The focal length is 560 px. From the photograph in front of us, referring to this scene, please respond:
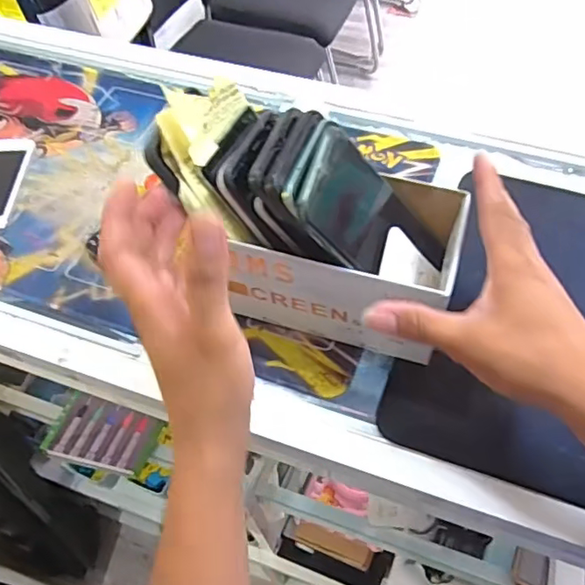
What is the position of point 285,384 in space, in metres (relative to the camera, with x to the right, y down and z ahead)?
(-0.005, 0.073, 0.433)

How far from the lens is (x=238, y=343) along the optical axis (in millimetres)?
309

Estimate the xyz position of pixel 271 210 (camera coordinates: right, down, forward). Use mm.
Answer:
(-13, -52, 376)

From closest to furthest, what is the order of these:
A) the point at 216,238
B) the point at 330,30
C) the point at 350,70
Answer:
the point at 216,238, the point at 330,30, the point at 350,70

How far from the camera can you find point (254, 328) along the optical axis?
460mm

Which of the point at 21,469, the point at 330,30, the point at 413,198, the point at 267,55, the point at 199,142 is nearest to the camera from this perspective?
the point at 199,142

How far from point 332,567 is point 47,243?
2.670 feet

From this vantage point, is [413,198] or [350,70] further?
[350,70]

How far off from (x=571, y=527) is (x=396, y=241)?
9.27 inches

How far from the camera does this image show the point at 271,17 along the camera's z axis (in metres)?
2.216

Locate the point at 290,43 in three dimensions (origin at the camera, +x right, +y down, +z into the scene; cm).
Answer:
(-0.2, -79.7, 190.8)

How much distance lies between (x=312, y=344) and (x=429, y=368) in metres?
0.095

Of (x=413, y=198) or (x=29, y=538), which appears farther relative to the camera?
(x=29, y=538)

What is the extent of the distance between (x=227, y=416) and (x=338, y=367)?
144 mm

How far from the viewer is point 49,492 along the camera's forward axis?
1.111m

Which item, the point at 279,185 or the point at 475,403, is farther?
the point at 475,403

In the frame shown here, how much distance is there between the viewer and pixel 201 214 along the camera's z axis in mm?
292

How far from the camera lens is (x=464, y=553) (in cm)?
74.8

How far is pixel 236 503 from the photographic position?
322 mm

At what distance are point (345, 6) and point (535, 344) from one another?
7.192ft

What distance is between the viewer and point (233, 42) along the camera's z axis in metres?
1.887

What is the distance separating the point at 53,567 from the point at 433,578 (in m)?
0.770

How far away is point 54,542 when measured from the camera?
1.118 meters
